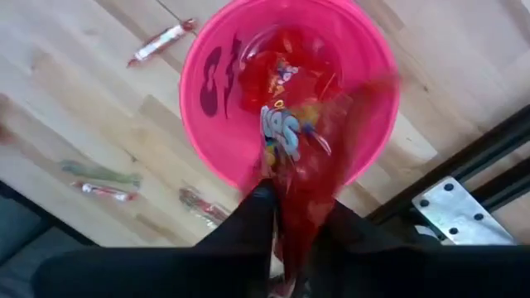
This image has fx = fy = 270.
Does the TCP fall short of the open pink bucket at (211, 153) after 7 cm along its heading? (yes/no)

yes

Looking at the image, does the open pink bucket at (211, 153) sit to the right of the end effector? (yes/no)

no

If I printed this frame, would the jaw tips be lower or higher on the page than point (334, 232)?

higher

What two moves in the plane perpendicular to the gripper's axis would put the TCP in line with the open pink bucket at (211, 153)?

5.1 cm to the left, 2.2 cm down

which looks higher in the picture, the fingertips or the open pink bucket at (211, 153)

the open pink bucket at (211, 153)

